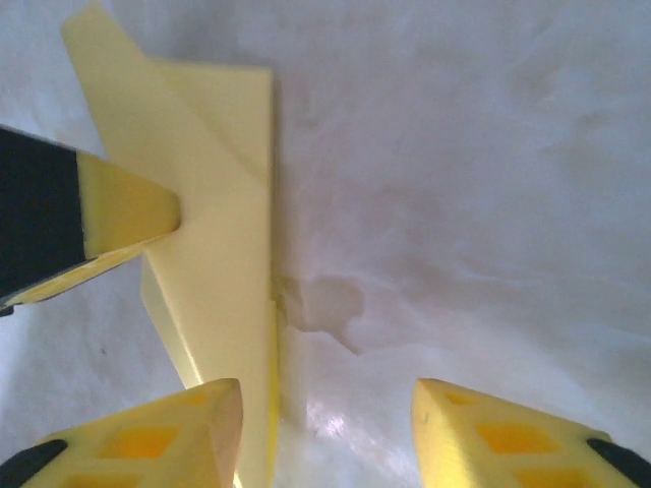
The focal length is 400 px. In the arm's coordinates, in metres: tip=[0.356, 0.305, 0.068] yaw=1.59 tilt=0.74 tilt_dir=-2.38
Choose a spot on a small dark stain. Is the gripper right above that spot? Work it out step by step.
Small dark stain: pixel (331, 305)
Where the gripper would land: (414, 355)
Error right in the image ≈ -0.035 m
Error up in the image ≈ 0.017 m
Image right, in the arm's axes = (cos(yaw), sin(yaw)) = (cos(1.59), sin(1.59)) = (-0.019, 1.000)
Image up, in the arm's axes = (-sin(yaw), cos(yaw)) = (-1.000, -0.019)
Move = error right * image right + error up * image up = -0.035 * (-0.019, 1.000) + 0.017 * (-1.000, -0.019) = (-0.016, -0.035) m
Target = tip + move = (0.356, 0.305) + (-0.016, -0.035) = (0.340, 0.270) m
Distance to move = sqrt((-0.016)^2 + (-0.035)^2) = 0.038 m
Lined up (within 0.02 m)? 0.038 >= 0.02, so no
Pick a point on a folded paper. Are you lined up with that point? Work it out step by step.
Folded paper: pixel (219, 234)
Where the gripper would land: (414, 355)
Error right in the image ≈ -0.072 m
Error up in the image ≈ 0.045 m
Image right, in the arm's axes = (cos(yaw), sin(yaw)) = (cos(1.59), sin(1.59)) = (-0.019, 1.000)
Image up, in the arm's axes = (-sin(yaw), cos(yaw)) = (-1.000, -0.019)
Move = error right * image right + error up * image up = -0.072 * (-0.019, 1.000) + 0.045 * (-1.000, -0.019) = (-0.044, -0.073) m
Target = tip + move = (0.356, 0.305) + (-0.044, -0.073) = (0.312, 0.232) m
Distance to move = sqrt((-0.044)^2 + (-0.073)^2) = 0.085 m
Lined up (within 0.02 m)? 0.085 >= 0.02, so no
